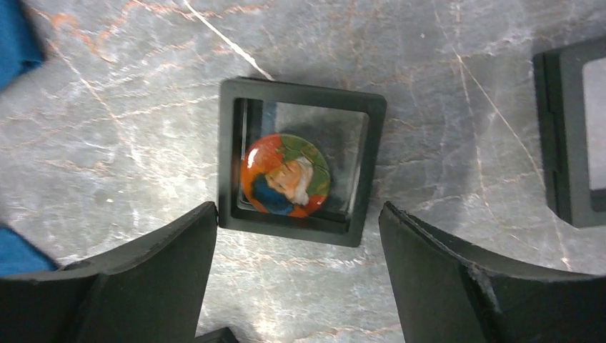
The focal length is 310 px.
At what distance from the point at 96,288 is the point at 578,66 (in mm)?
156

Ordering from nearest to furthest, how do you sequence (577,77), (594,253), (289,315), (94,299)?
1. (94,299)
2. (577,77)
3. (594,253)
4. (289,315)

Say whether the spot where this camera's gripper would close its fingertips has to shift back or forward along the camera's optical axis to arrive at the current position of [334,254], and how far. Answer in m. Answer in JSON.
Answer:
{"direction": "forward", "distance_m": 0.021}

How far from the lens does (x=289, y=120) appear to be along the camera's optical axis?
0.504 ft

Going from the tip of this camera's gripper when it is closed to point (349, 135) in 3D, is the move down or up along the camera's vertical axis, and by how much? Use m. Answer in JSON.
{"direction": "up", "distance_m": 0.035}

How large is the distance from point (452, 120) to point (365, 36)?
53 mm

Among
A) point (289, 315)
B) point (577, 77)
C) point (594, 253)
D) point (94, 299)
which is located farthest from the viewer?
point (289, 315)

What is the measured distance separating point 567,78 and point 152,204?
20.9 cm

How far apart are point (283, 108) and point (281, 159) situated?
0.090 feet

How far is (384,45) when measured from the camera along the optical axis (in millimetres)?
134

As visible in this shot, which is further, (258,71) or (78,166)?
(78,166)

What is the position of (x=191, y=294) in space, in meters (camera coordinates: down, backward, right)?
(0.045, -0.112, -0.040)

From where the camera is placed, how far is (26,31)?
0.552ft

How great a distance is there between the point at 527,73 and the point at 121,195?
0.223 m

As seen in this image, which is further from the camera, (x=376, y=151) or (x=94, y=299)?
(x=376, y=151)

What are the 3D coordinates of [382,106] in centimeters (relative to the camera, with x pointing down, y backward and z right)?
(-2.8, -12.8, 3.4)

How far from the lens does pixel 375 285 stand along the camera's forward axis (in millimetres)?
170

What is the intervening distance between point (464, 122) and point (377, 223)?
0.063 meters

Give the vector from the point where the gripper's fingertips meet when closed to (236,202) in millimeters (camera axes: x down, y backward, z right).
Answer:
(-2, -7, -31)

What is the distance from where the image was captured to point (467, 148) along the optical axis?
138 mm

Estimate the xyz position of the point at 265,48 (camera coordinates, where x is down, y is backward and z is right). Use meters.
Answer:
(-0.059, -0.146, -0.017)

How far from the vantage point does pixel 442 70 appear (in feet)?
0.432

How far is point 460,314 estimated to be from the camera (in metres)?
0.074

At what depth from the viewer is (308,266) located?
17.6 centimetres

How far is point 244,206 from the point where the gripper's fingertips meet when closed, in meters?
0.029

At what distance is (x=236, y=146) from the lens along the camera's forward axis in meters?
0.148

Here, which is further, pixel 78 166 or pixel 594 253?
pixel 78 166
